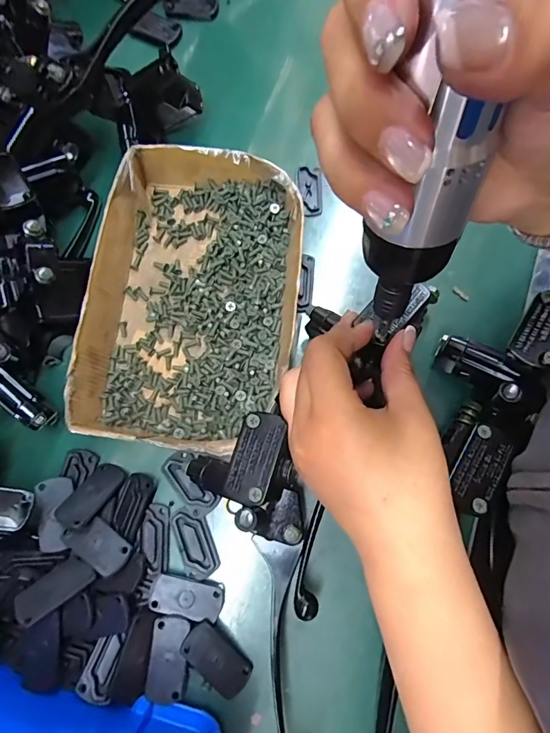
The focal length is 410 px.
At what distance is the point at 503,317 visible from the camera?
0.328 meters

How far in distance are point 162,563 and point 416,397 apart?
20.7 centimetres

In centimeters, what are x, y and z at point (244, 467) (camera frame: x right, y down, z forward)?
(-1.7, 5.8, 23.6)

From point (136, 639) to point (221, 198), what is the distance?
0.329m

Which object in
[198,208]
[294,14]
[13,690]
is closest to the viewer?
[13,690]

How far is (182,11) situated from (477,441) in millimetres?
458

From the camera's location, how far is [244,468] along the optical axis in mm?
236

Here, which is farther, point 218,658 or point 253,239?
point 253,239

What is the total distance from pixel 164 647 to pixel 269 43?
682 millimetres

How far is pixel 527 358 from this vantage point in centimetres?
24.5

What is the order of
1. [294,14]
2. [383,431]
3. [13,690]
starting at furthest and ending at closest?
[294,14] → [13,690] → [383,431]

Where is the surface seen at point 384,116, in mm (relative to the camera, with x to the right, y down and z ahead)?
(28, -65, 107)

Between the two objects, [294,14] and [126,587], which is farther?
[294,14]

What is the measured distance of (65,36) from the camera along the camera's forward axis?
352 mm

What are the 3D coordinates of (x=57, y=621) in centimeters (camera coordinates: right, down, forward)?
(-14.1, 16.5, 26.6)

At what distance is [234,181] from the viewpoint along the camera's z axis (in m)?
0.341

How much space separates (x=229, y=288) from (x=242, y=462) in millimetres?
149

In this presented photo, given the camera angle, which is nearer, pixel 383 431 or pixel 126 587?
pixel 383 431

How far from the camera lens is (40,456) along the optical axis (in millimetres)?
348

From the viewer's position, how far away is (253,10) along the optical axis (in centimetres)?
51.3

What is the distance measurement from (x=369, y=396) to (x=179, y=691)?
0.226m

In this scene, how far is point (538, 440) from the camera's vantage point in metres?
0.215

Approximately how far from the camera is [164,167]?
0.334 m
